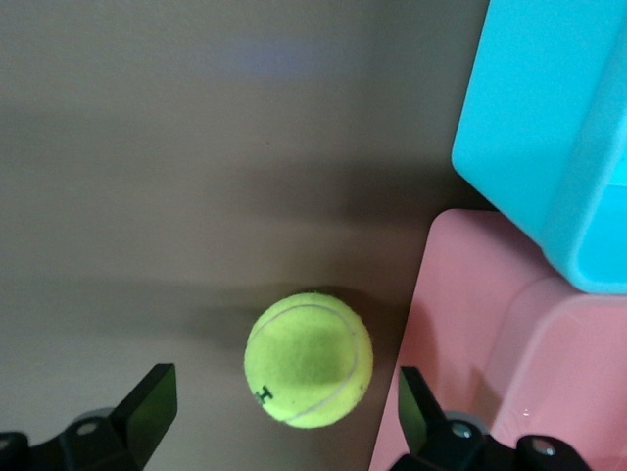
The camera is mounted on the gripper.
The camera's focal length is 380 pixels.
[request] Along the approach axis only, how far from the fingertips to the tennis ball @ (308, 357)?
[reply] 11mm.
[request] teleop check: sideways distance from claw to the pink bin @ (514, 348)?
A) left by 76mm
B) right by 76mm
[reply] B
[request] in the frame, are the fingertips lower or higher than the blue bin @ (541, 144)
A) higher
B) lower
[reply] B
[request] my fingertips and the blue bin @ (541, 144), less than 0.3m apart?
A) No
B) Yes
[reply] B
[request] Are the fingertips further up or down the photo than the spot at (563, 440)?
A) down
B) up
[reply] B
